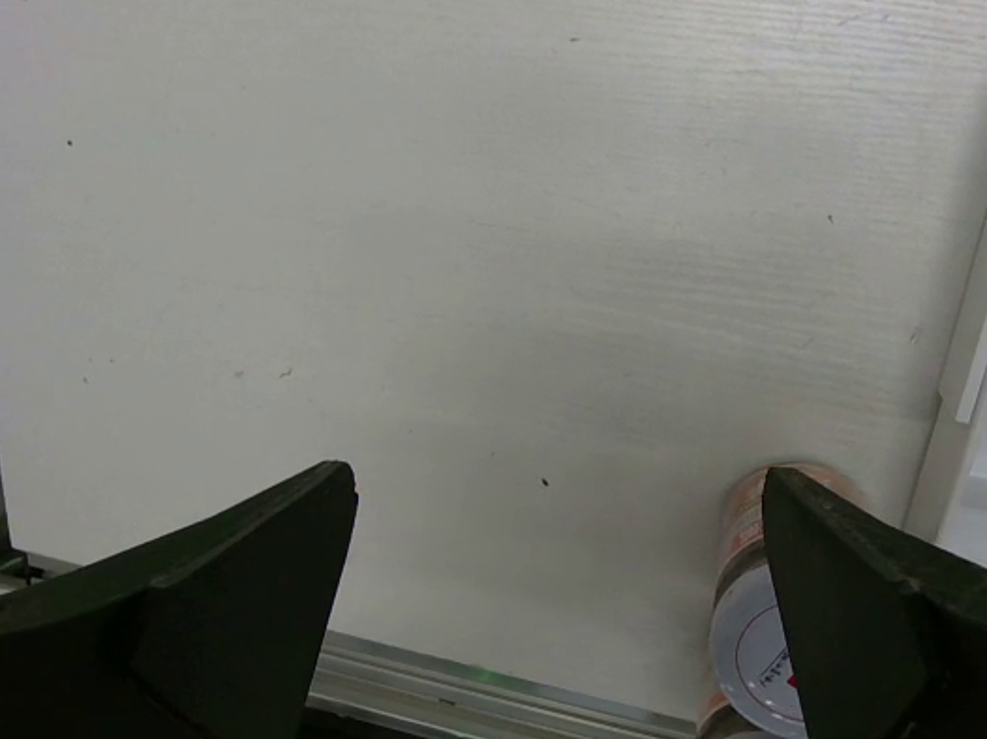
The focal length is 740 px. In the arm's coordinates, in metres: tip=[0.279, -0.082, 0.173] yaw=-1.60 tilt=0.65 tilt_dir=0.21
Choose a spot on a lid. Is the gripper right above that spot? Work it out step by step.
Lid: at (751, 659)
Spot straight below the gripper: (642, 339)
Error right in the image ≈ 0.046 m
Error up in the image ≈ -0.084 m
Image right, in the arm's axes = (cos(yaw), sin(yaw)) = (cos(-1.60), sin(-1.60)) = (-0.029, -1.000)
Image up, in the arm's axes = (-sin(yaw), cos(yaw)) = (1.000, -0.029)
Move = error right · image right + error up · image up = 0.046 · (-0.029, -1.000) + (-0.084) · (1.000, -0.029) = (-0.085, -0.044) m
Goal = tip + move = (0.279, -0.082) + (-0.085, -0.044) = (0.194, -0.126) m
Length of the move = √((-0.085)² + (-0.044)²) = 0.096 m
Lined up (within 0.02 m)? 0.096 ≥ 0.02, so no
